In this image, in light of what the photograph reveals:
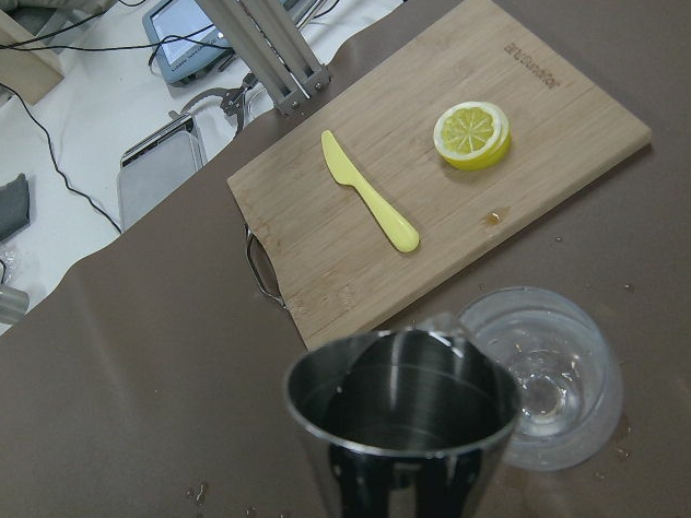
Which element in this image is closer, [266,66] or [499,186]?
[499,186]

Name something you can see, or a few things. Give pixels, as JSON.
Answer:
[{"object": "glass", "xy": [553, 380]}, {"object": "jigger", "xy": [400, 419]}]

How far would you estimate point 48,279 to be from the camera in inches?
32.12

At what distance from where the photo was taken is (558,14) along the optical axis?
1.580ft

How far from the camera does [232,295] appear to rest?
20.38 inches

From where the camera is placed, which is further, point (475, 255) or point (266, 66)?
point (266, 66)

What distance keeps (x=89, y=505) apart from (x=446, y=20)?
0.600 metres

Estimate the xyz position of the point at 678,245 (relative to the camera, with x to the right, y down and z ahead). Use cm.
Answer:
(24.2, -1.0, 36.7)

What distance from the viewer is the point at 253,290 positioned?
20.06 inches

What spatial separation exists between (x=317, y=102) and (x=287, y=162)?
0.083 metres

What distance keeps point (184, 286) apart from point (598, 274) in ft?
1.318

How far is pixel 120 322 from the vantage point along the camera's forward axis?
56.8 centimetres

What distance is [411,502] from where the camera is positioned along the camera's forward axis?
203 mm

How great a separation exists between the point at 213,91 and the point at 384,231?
1.620 feet

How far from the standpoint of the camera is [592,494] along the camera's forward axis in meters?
0.334

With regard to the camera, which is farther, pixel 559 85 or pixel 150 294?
pixel 150 294

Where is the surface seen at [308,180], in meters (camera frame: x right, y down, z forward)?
(-0.037, -0.078, 0.508)

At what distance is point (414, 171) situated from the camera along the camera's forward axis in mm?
462
